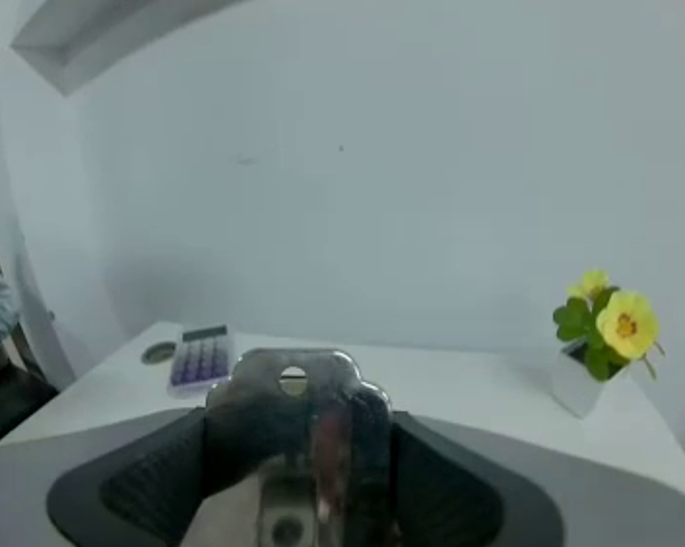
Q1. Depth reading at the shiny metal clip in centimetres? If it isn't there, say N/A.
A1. The shiny metal clip sits 8.3 cm from the camera.

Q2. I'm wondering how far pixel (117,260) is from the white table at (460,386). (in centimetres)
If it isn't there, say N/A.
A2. The white table at (460,386) and pixel (117,260) sit about 87.1 cm from each other.

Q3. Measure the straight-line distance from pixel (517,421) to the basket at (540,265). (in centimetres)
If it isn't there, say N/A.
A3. N/A

